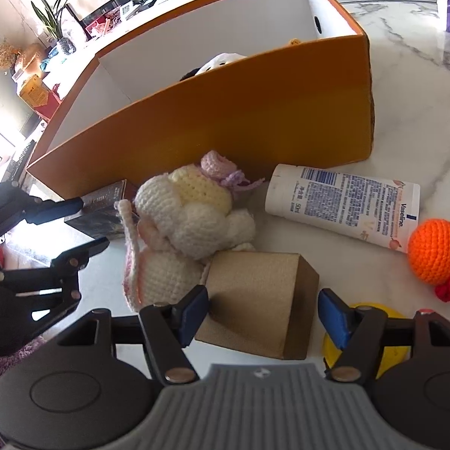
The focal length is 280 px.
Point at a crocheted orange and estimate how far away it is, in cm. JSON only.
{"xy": [436, 250], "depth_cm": 14.1}
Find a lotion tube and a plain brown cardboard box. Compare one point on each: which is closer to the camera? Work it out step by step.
Lotion tube: pixel (344, 202), depth: about 19.0 cm
Plain brown cardboard box: pixel (265, 300), depth: about 12.6 cm
Comparison: 12.6 < 19.0
Closer: plain brown cardboard box
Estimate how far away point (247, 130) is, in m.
0.186
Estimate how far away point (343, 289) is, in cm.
18.5
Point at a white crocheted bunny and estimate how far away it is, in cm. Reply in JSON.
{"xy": [190, 221], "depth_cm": 15.8}
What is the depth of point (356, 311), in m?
0.093
